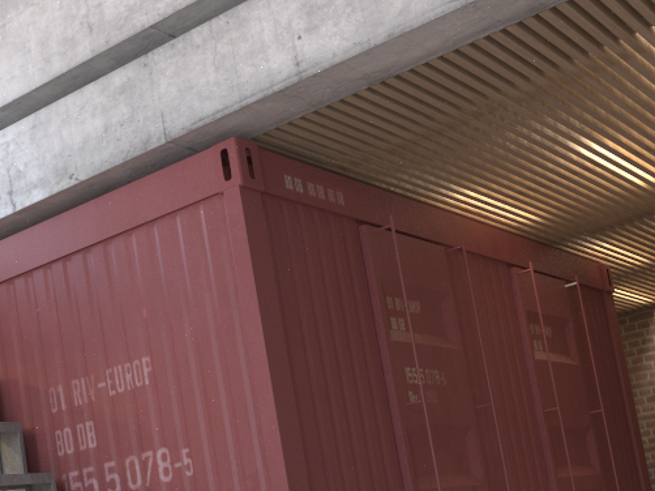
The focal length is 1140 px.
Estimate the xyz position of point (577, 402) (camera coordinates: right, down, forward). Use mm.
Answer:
(1728, 1086, 7921)

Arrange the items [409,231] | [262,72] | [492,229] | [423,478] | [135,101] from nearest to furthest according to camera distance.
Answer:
[262,72], [135,101], [423,478], [409,231], [492,229]

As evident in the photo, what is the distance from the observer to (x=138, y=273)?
5.48 m

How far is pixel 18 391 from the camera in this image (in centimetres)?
584

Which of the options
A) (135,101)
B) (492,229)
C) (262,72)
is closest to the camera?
(262,72)

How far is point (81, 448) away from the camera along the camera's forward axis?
555cm

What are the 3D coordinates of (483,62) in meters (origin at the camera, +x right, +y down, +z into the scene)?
(0.66, -0.77, 5.13)

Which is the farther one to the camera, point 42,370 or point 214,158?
point 42,370

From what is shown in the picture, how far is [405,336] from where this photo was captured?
6108 mm

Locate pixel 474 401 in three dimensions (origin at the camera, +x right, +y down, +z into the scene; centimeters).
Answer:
(86, 91, 667)

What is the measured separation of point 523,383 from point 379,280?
5.91 feet

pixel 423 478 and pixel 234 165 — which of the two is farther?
pixel 423 478

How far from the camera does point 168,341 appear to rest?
5.34 metres

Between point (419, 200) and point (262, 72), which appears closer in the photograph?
point (262, 72)

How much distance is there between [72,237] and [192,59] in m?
1.11

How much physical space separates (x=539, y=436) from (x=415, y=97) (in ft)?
9.37

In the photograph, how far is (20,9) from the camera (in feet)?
19.6

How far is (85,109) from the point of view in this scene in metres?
5.64

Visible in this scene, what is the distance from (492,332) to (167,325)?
2532 millimetres

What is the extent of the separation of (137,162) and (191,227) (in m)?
0.44

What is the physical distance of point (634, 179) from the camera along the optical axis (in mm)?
7357

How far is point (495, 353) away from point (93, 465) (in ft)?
9.00

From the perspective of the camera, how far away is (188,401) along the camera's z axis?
5.22 meters
